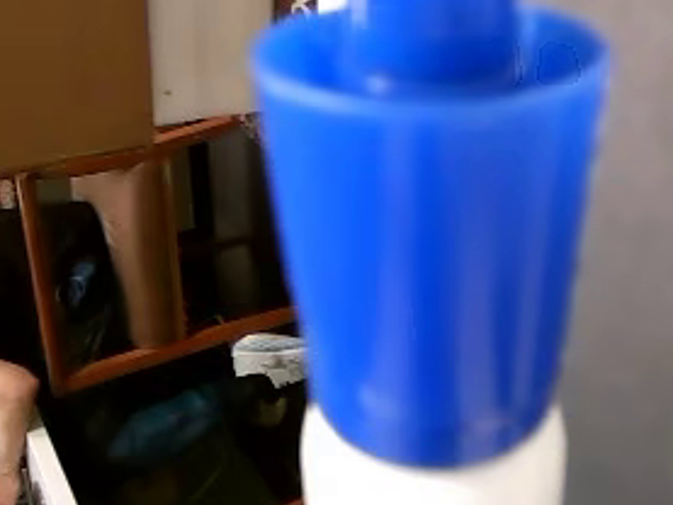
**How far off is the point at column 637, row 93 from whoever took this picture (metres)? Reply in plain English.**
The z-distance from the camera to the point at column 637, row 93 is 0.25 metres.

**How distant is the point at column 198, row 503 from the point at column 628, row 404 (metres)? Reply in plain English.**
The 3D distance between the point at column 628, row 404 and the point at column 198, row 503 comes to 2.21 metres.

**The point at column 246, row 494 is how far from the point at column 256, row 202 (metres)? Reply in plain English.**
Taking depth into account, the point at column 256, row 202 and the point at column 246, row 494 are 0.78 metres apart.

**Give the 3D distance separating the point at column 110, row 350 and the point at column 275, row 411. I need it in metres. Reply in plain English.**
The distance of the point at column 110, row 350 from the point at column 275, row 411 is about 0.42 metres.

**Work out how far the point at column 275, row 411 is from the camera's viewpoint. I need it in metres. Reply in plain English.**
From the lens, the point at column 275, row 411 is about 2.08 metres away.

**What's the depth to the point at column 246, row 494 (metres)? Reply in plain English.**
The camera's distance to the point at column 246, row 494 comes out to 2.38 metres.

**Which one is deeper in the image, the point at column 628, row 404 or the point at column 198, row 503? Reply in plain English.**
Of the point at column 198, row 503 and the point at column 628, row 404, the one sitting further away is the point at column 198, row 503.

